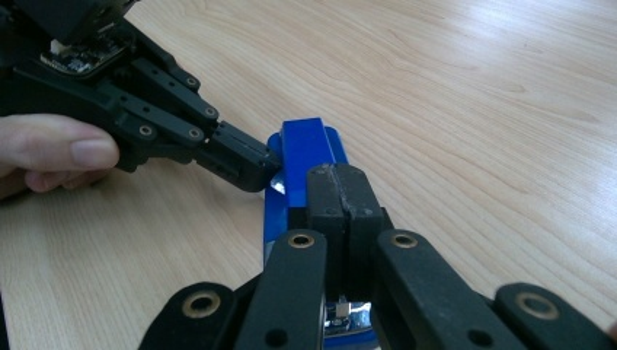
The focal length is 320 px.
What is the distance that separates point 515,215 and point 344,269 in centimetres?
14.7

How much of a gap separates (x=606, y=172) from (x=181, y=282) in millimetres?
254

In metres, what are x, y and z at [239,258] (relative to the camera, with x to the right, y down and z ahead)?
(-0.037, 0.045, 0.169)

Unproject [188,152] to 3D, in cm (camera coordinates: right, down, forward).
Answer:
(-5.9, -1.1, 15.6)

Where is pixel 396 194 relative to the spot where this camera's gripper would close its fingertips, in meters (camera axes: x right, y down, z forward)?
(0.044, 0.005, 0.077)

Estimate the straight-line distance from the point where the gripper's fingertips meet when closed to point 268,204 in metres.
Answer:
0.067

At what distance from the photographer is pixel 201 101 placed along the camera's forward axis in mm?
169

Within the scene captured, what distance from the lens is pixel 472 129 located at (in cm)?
22.1

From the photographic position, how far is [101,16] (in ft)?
0.412

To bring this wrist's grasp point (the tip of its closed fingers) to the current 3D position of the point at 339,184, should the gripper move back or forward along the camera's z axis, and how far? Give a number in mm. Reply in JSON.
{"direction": "back", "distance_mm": 29}

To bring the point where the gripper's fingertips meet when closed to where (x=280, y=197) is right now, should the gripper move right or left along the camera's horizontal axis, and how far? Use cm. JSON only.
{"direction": "left", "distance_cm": 2.4}

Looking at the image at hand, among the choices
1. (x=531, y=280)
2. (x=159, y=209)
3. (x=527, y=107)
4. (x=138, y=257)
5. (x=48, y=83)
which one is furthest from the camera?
(x=527, y=107)

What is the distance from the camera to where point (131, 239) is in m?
0.181

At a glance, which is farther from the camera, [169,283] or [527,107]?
[527,107]

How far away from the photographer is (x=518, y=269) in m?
0.156

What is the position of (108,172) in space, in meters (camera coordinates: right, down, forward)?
(-0.134, -0.001, 0.212)

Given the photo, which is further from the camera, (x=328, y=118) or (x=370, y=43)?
(x=370, y=43)

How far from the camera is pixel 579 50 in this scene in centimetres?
27.5

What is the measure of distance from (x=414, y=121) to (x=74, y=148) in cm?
20.2

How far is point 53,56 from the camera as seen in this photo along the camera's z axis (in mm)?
128

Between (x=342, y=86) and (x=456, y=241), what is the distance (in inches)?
5.97

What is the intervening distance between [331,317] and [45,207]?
19.4 cm

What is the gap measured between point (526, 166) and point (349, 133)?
0.113 meters

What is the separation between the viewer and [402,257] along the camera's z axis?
6.2cm

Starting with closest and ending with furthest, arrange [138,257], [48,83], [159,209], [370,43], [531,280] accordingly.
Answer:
[48,83] → [531,280] → [138,257] → [159,209] → [370,43]

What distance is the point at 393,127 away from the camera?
0.227 metres

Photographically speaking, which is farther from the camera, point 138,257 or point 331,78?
point 331,78
